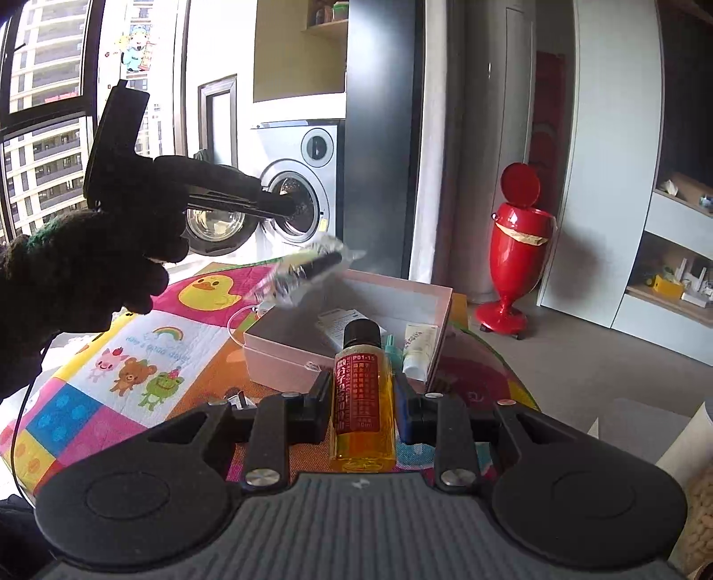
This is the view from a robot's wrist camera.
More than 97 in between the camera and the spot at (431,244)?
no
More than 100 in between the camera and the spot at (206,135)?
no
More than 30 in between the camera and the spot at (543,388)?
yes
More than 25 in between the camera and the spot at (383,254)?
yes
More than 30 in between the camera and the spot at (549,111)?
yes
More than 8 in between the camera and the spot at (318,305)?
yes
